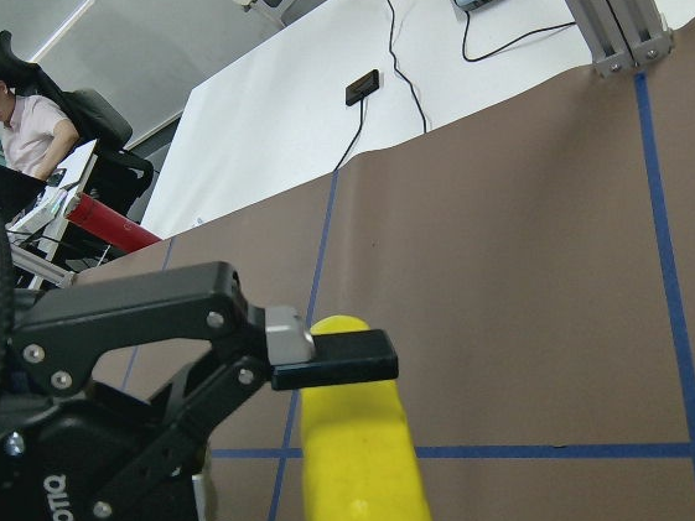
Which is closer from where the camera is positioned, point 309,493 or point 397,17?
point 309,493

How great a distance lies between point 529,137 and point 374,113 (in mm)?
451

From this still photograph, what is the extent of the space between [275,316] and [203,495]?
0.071 metres

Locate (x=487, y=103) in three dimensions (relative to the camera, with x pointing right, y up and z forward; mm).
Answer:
(205, 231, 848)

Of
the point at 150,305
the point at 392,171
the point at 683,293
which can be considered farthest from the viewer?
the point at 392,171

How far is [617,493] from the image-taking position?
16.09 inches

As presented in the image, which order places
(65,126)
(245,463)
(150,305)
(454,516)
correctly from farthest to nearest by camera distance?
(65,126)
(245,463)
(454,516)
(150,305)

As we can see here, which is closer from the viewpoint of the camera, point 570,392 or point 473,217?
point 570,392

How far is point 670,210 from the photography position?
0.483m

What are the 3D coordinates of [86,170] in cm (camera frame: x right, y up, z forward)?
(-92.5, 32.0, 199.9)

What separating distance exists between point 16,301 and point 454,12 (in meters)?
0.982

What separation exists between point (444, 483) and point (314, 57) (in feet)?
3.378

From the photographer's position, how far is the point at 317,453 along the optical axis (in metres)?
0.194

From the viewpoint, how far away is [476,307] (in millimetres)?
559

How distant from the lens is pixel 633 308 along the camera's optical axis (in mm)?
464

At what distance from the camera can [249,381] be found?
197 millimetres

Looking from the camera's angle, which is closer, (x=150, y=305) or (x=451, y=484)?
(x=150, y=305)

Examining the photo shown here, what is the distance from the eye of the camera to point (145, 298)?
0.616ft

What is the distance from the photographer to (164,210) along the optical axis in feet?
4.626

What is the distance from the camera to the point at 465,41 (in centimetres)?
95.2

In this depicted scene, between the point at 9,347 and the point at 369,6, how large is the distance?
1191mm

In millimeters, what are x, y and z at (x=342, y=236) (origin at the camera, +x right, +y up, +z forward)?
(-7, 30, 740)

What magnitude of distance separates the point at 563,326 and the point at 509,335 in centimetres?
4.8
